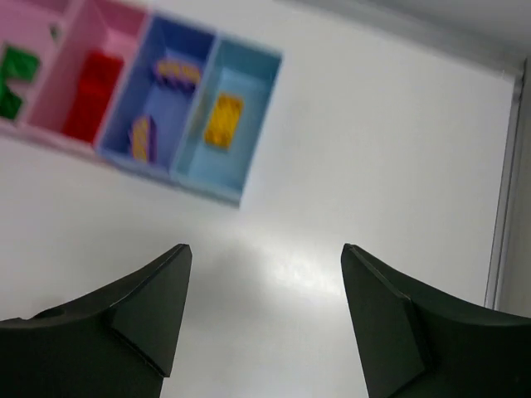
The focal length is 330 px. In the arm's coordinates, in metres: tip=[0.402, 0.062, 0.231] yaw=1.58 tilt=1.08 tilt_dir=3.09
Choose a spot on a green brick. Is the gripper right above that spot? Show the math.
Green brick: at (21, 65)
Where the gripper would land: (246, 266)
Gap right in the image ≈ -0.256 m
Gap up in the image ≈ 0.222 m
Image right, in the arm's axes = (cos(yaw), sin(yaw)) = (cos(1.58), sin(1.58)) = (-0.009, 1.000)
Image up, in the arm's axes = (-sin(yaw), cos(yaw)) = (-1.000, -0.009)
Move = gap right × image right + gap up × image up = -0.256 × (-0.009, 1.000) + 0.222 × (-1.000, -0.009) = (-0.220, -0.258) m
Target = tip + move = (0.402, 0.062) + (-0.220, -0.258) = (0.182, -0.196) m
Length of the move = √((-0.220)² + (-0.258)²) = 0.339 m
Lined up (within 0.02 m)? 0.339 ≥ 0.02, so no
